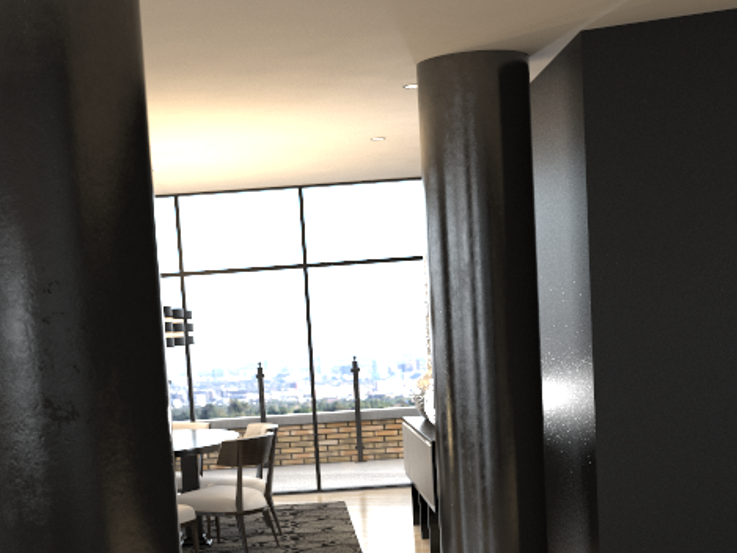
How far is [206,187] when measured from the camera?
1217cm

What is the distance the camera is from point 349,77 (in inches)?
291

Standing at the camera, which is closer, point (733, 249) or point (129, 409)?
point (129, 409)

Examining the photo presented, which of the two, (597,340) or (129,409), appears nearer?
(129,409)

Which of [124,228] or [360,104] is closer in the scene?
[124,228]

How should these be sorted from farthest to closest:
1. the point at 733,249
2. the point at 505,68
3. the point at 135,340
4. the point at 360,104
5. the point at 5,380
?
the point at 360,104 → the point at 505,68 → the point at 733,249 → the point at 135,340 → the point at 5,380

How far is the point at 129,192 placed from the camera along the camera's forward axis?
3.55 metres

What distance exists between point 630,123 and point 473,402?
1.49 metres

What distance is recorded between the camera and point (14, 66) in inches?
132

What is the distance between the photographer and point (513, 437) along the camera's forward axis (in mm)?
6878

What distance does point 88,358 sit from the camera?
11.1ft

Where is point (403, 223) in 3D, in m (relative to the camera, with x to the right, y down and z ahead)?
(0.30, -0.45, 12.58)

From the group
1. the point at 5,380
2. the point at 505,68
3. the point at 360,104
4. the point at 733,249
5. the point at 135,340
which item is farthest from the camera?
the point at 360,104

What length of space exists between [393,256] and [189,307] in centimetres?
187

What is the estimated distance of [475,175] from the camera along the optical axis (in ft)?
22.7

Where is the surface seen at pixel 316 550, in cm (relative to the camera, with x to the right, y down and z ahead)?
(-34, 180, 901)

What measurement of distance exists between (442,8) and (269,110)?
8.06 feet

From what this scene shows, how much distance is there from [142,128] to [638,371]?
350 cm

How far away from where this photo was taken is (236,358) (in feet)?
40.9

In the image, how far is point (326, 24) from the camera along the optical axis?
6.09 metres

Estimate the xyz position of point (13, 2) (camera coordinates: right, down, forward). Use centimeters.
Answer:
(-83, -63, 336)

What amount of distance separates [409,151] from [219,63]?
13.3 ft

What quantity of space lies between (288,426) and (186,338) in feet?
7.54
